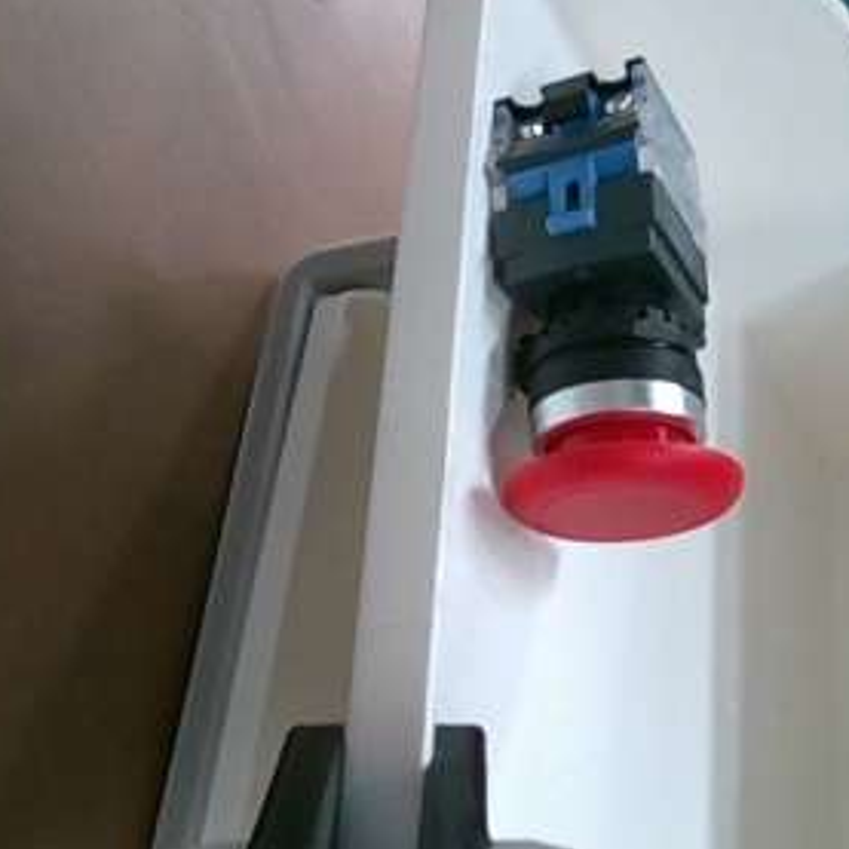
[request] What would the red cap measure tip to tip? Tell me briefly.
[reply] Probably 0.039 m.
